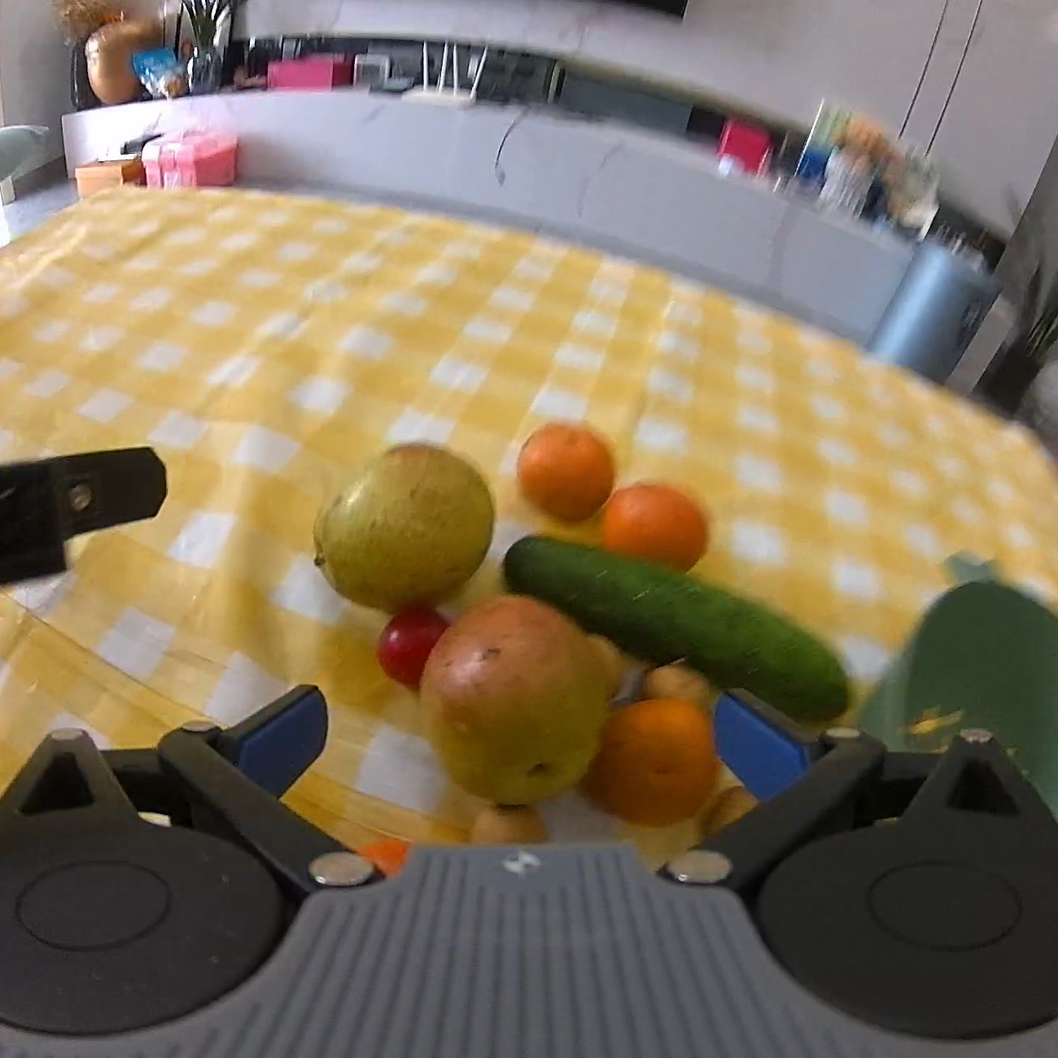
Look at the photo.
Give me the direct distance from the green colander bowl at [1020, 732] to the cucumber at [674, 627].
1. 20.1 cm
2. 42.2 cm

1.

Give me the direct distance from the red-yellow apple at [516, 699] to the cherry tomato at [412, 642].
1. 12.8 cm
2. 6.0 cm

2.

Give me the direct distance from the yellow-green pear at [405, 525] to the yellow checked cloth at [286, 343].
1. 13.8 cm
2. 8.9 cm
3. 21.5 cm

3.

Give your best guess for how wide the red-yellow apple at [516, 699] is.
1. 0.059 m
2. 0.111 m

1.

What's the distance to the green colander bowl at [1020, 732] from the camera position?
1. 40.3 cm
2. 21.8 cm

2.

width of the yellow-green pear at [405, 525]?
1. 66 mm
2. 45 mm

1.

